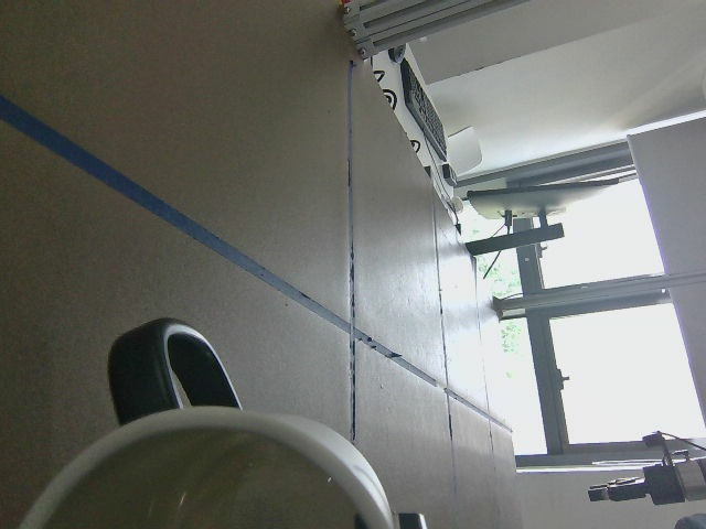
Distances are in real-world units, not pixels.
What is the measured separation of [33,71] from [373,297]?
1.332 ft

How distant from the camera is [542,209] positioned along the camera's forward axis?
4.338 ft

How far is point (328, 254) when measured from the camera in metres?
0.480

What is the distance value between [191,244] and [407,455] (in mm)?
409

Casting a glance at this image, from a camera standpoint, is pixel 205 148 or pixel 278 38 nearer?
pixel 205 148

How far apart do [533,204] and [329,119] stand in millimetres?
886

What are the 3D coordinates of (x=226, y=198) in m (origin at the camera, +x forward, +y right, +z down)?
(0.342, -0.084, -0.045)

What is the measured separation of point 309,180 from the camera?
18.40 inches

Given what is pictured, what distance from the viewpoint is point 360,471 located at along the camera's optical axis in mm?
138

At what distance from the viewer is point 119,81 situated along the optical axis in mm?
269

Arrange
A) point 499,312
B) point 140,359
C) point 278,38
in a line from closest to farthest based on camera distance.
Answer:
point 140,359
point 278,38
point 499,312

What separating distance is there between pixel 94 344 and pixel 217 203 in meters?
0.131

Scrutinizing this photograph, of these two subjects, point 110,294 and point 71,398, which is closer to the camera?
point 71,398

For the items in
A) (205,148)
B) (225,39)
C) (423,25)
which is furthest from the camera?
(423,25)

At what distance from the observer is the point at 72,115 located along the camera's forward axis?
0.238 m

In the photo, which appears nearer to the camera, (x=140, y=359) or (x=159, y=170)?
(x=140, y=359)

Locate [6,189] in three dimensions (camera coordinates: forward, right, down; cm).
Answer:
(20.2, -13.8, -3.1)

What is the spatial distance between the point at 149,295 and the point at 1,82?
11.4 centimetres

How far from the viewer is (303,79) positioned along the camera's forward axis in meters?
0.494

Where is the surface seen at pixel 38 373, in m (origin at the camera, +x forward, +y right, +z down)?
(0.202, -0.125, 0.042)

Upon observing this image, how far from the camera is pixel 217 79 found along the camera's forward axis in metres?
0.356

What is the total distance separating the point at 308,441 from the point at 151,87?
238 millimetres

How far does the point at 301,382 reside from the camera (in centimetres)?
39.5
